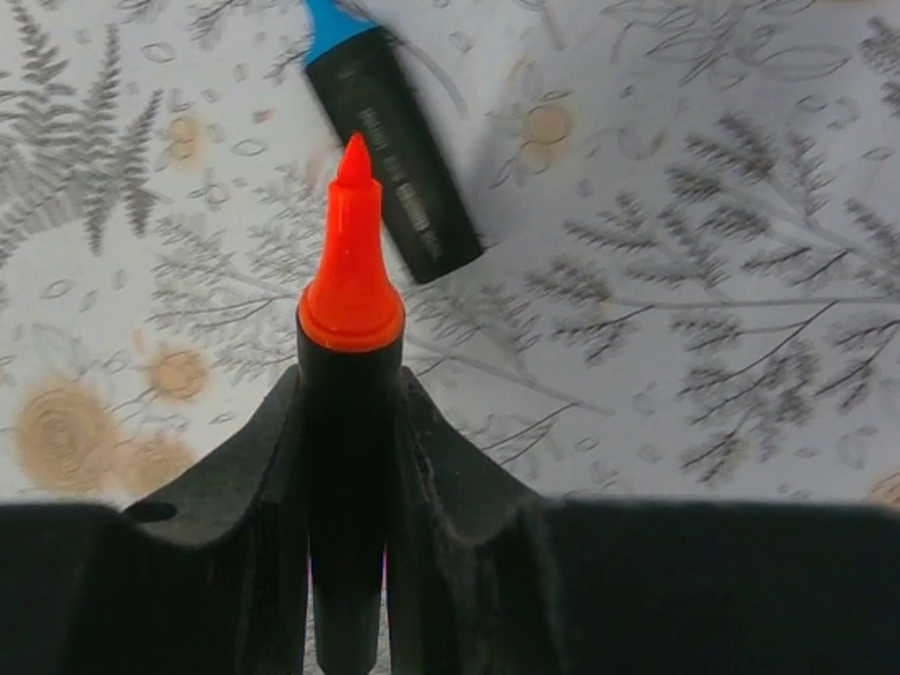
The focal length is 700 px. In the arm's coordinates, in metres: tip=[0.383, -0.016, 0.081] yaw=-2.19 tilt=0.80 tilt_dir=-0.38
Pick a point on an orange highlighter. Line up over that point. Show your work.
Orange highlighter: pixel (352, 302)
Where the gripper would land: (409, 327)
Error right in the image ≈ 0.012 m (as if seen from straight overhead; perspective puts the point's pixel left of the landing spot)
Error up in the image ≈ 0.022 m
Image right, in the arm's axes = (cos(yaw), sin(yaw)) = (cos(-2.19), sin(-2.19)) = (-0.580, -0.814)
Image up, in the arm's axes = (-sin(yaw), cos(yaw)) = (0.814, -0.580)
Move = error right × image right + error up × image up = 0.012 × (-0.580, -0.814) + 0.022 × (0.814, -0.580) = (0.011, -0.023) m
Goal = tip + move = (0.383, -0.016) + (0.011, -0.023) = (0.394, -0.039) m
Length of the move = √(0.011² + (-0.023)²) = 0.025 m
Lined up to begin with (within 0.02 m)? 0.025 ≥ 0.02, so no
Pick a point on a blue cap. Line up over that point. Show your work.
Blue cap: pixel (338, 25)
Where the gripper would land: (409, 327)
Error right in the image ≈ -0.018 m
Error up in the image ≈ 0.090 m
Image right, in the arm's axes = (cos(yaw), sin(yaw)) = (cos(-2.19), sin(-2.19)) = (-0.580, -0.814)
Image up, in the arm's axes = (-sin(yaw), cos(yaw)) = (0.814, -0.580)
Move = error right × image right + error up × image up = -0.018 × (-0.580, -0.814) + 0.090 × (0.814, -0.580) = (0.084, -0.038) m
Goal = tip + move = (0.383, -0.016) + (0.084, -0.038) = (0.467, -0.054) m
Length of the move = √(0.084² + (-0.038)²) = 0.092 m
Lined up to begin with (within 0.02 m)? 0.092 ≥ 0.02, so no
